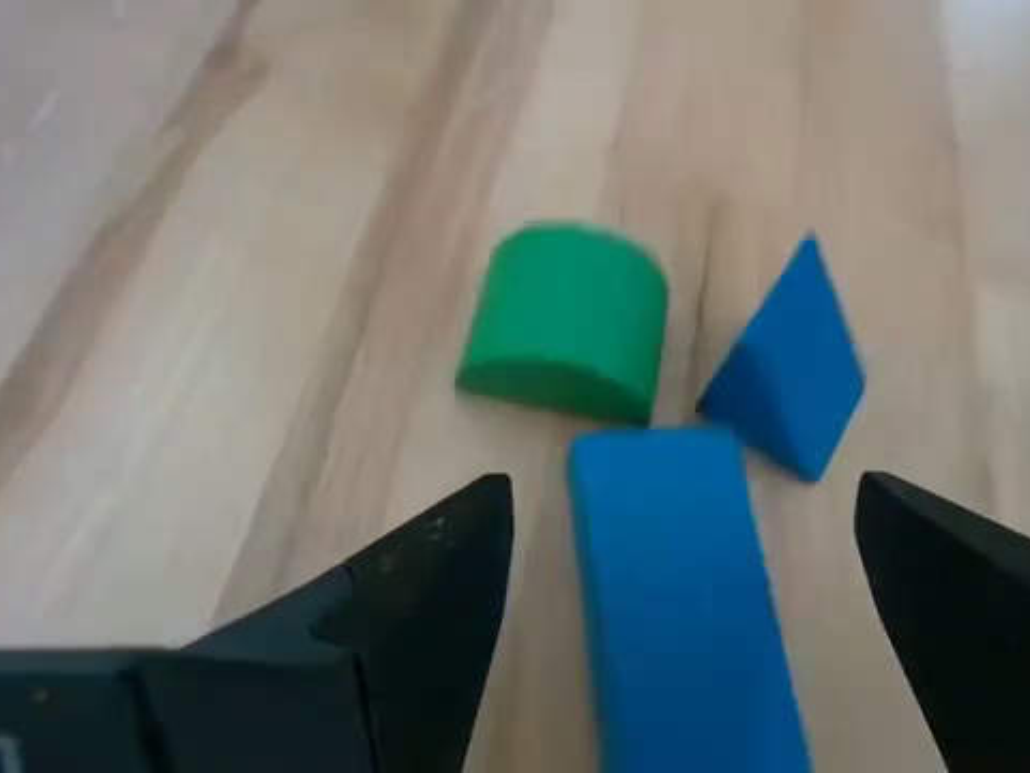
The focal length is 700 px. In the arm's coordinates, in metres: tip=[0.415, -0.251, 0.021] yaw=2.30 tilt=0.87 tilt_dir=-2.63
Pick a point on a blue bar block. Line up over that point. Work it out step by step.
Blue bar block: at (698, 709)
Spot straight below the gripper: (670, 523)
Gap right in the picture ≈ 0.004 m
Gap up in the picture ≈ -0.027 m
Picture right, in the arm's axes = (cos(yaw), sin(yaw)) = (cos(2.30), sin(2.30)) = (-0.666, 0.746)
Picture up, in the arm's axes = (-sin(yaw), cos(yaw)) = (-0.746, -0.666)
Move = gap right × picture right + gap up × picture up = 0.004 × (-0.666, 0.746) + (-0.027) × (-0.746, -0.666) = (0.017, 0.021) m
New position = tip + move = (0.415, -0.251) + (0.017, 0.021) = (0.432, -0.230) m
Length of the move = √(0.017² + 0.021²) = 0.027 m
Lined up before moving (within 0.02 m)? 0.027 ≥ 0.02, so no
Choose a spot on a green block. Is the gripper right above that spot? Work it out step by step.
Green block: at (569, 325)
Spot straight below the gripper: (670, 523)
Gap right in the picture ≈ -0.019 m
Gap up in the picture ≈ 0.033 m
Picture right, in the arm's axes = (cos(yaw), sin(yaw)) = (cos(2.30), sin(2.30)) = (-0.666, 0.746)
Picture up, in the arm's axes = (-sin(yaw), cos(yaw)) = (-0.746, -0.666)
Move = gap right × picture right + gap up × picture up = -0.019 × (-0.666, 0.746) + 0.033 × (-0.746, -0.666) = (-0.012, -0.036) m
New position = tip + move = (0.415, -0.251) + (-0.012, -0.036) = (0.403, -0.287) m
Length of the move = √((-0.012)² + (-0.036)²) = 0.038 m
Lined up (within 0.02 m)? 0.038 ≥ 0.02, so no
